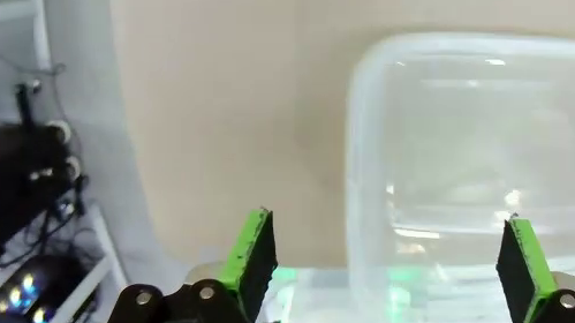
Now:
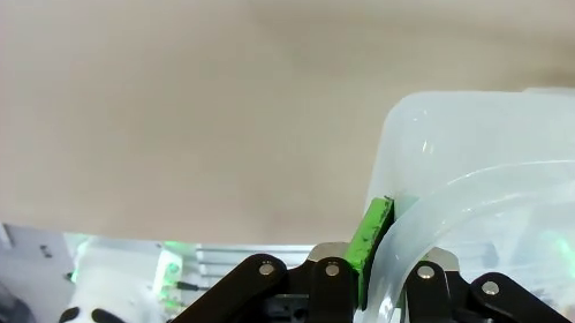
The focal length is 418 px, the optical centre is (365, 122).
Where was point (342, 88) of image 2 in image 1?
out of view
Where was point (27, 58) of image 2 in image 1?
[293, 46]
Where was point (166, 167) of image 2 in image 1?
[470, 172]
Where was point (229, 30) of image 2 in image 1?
[554, 12]
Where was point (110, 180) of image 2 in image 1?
[393, 194]
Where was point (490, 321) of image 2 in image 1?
on the gripper
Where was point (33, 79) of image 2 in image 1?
[301, 72]
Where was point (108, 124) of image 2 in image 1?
[406, 123]
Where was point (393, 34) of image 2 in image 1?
out of view
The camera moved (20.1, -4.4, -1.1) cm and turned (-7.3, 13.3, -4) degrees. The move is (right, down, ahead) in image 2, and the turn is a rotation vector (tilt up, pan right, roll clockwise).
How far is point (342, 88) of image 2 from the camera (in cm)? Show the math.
In image 1: out of view, so can't triangulate
Depth by eye ≈ 37.2 cm
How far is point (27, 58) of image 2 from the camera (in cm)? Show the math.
In image 1: (293, 46)
Lens distortion: too large to triangulate
Depth by eye ≈ 30.4 cm
